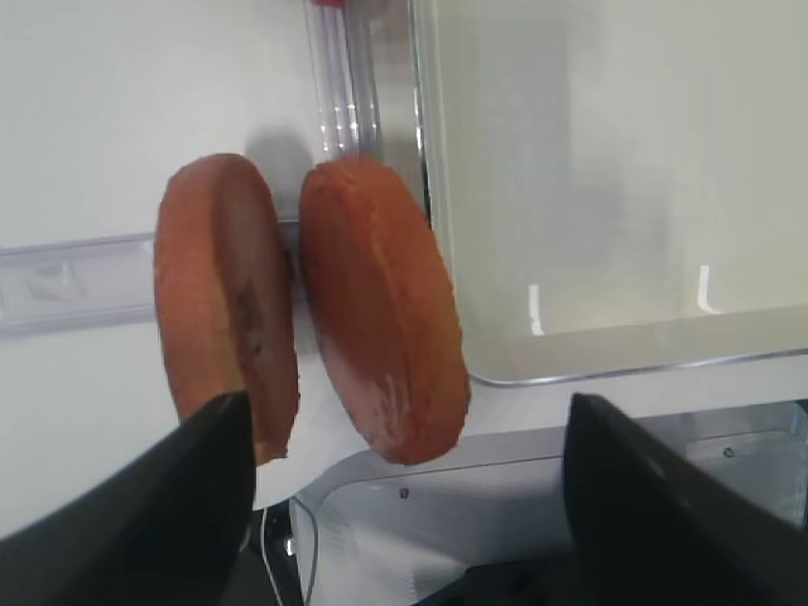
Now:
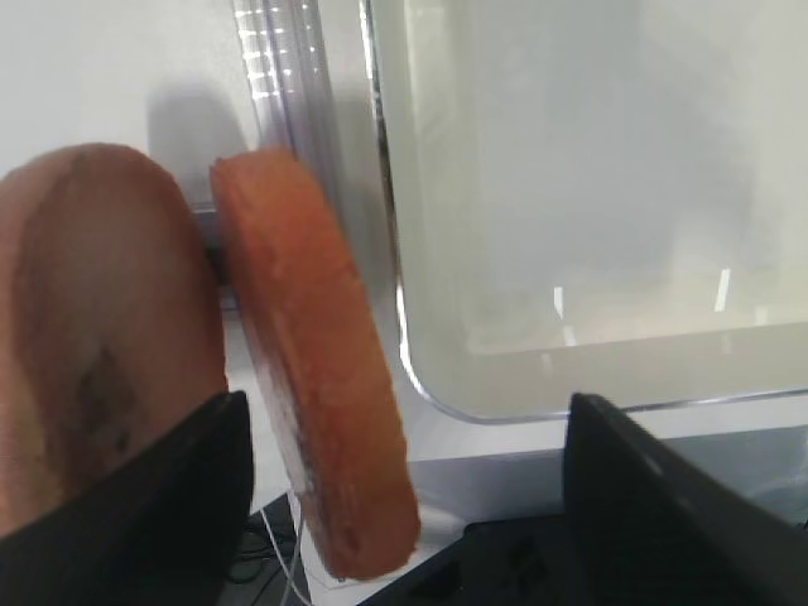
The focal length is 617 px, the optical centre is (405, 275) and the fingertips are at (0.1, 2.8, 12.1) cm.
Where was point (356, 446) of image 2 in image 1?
[430, 326]
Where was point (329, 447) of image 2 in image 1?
[412, 326]
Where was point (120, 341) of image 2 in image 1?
[255, 281]
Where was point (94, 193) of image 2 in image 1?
[238, 182]
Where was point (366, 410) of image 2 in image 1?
[437, 304]
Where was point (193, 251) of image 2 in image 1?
[279, 246]
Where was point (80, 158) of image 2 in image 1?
[230, 158]
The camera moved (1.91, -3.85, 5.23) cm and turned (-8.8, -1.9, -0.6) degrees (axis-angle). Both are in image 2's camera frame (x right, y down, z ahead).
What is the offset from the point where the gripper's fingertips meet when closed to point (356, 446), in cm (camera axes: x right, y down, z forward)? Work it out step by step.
In image 1: (430, 326)
Lens distortion: small
With the camera's turn undone = (430, 326) rotated by (8.8, 1.9, 0.6) degrees = (450, 231)
Parallax in y = 231 − 446 = -215 px
Pixels from centre = 231 − 275 = -44 px
Depth = (focal length × move down − pixels from centre × move ahead) / parallax = (617 × (-3.85) − (-44) × 5.23) / (-215) = (-2375.45 − (-230.12)) / (-215) = -2145.33 / (-215) = 10.0 cm
Right of the camera = (x − centre x) × depth / focal length = (356 − 405) × 10.0 / 617 = -0.8 cm
Down from the camera = (y − centre y) × depth / focal length = (446 − 275) × 10.0 / 617 = 2.8 cm
From the fingertips = (right, down, depth) − fingertips = (-0.8, 2.8, 10.0) − (0.1, 2.8, 12.1) = (-0.9, 0.0, -2.1) cm
Is that point where the fingertips would close? yes
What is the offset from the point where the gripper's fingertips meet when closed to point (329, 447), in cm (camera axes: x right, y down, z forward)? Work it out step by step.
In image 1: (412, 326)
Lens distortion: small
With the camera's turn undone = (412, 326) rotated by (8.8, 1.9, 0.6) degrees = (432, 231)
Parallax in y = 231 − 447 = -216 px
Pixels from centre = 231 − 275 = -44 px
Depth = (focal length × move down − pixels from centre × move ahead) / parallax = (617 × (-3.85) − (-44) × 5.23) / (-216) = (-2375.45 − (-230.12)) / (-216) = -2145.33 / (-216) = 9.9 cm
Right of the camera = (x − centre x) × depth / focal length = (329 − 405) × 9.9 / 617 = -1.2 cm
Down from the camera = (y − centre y) × depth / focal length = (447 − 275) × 9.9 / 617 = 2.8 cm
From the fingertips = (right, down, depth) − fingertips = (-1.2, 2.8, 9.9) − (0.1, 2.8, 12.1) = (-1.3, 0.0, -2.2) cm
Is that point where the fingertips would close? yes
